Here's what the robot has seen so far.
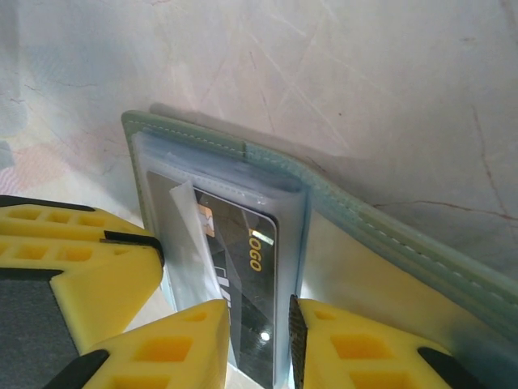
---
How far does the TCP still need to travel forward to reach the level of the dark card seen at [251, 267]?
about 1 cm
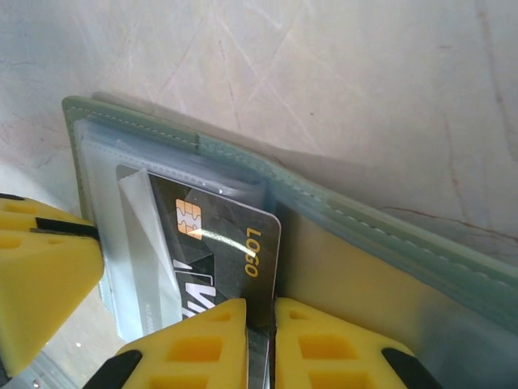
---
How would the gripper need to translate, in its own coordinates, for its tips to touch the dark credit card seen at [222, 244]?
1 cm to the left, then 2 cm up, then 0 cm forward
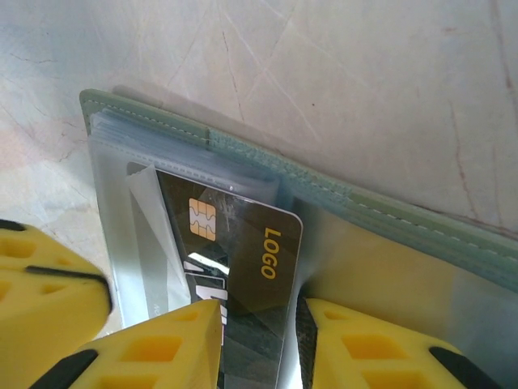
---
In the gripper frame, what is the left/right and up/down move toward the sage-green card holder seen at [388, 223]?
3 cm to the right, then 4 cm up
